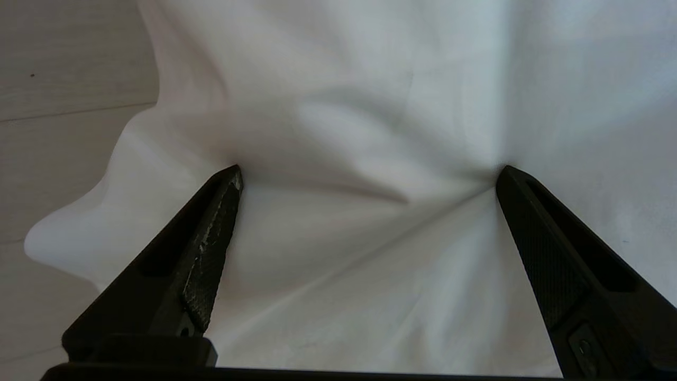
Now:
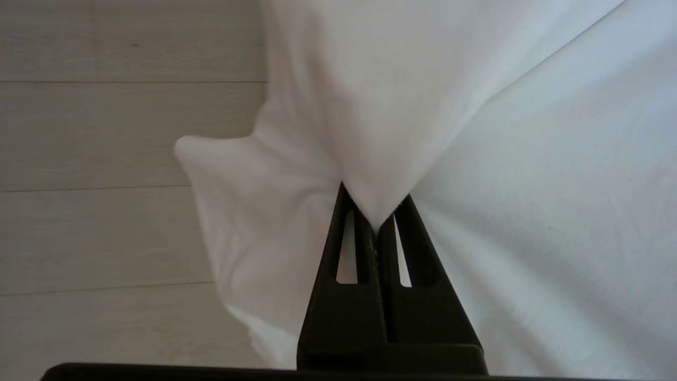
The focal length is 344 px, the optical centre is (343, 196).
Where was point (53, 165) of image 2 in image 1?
out of view
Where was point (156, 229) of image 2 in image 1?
[84, 283]
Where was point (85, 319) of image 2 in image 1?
out of view
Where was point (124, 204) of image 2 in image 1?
[39, 264]
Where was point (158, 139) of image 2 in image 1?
[67, 184]
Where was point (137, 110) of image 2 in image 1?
[34, 157]
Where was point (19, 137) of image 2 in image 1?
out of view
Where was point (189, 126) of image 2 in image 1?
[100, 164]
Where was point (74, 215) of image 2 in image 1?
out of view
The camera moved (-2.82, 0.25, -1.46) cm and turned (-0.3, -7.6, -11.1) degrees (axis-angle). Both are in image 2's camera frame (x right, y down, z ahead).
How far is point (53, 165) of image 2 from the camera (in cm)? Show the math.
In image 1: out of view, so can't triangulate
Estimated depth ≈ 61.5 cm
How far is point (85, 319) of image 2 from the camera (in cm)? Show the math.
In image 1: out of view, so can't triangulate
Estimated depth ≈ 67.8 cm
